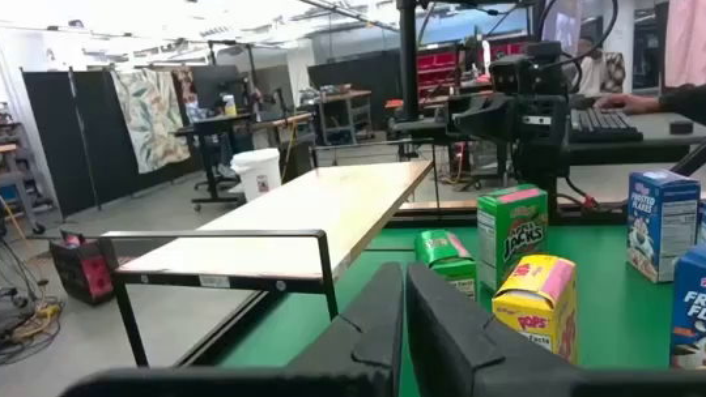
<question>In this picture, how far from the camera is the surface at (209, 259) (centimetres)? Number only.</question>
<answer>35.4</answer>
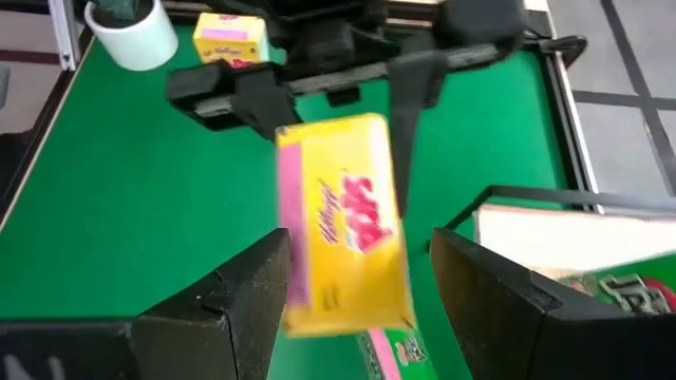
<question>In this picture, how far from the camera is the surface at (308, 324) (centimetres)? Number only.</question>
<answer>10.7</answer>
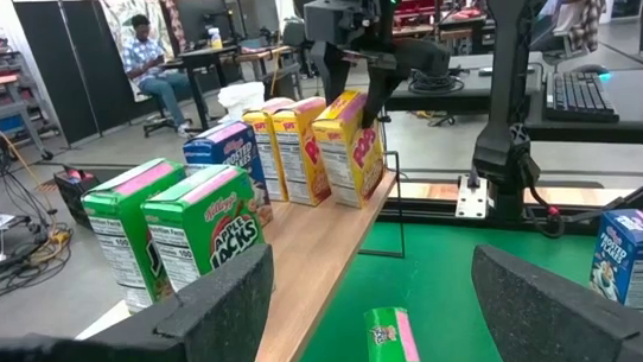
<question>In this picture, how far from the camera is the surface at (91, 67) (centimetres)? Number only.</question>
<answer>488.6</answer>
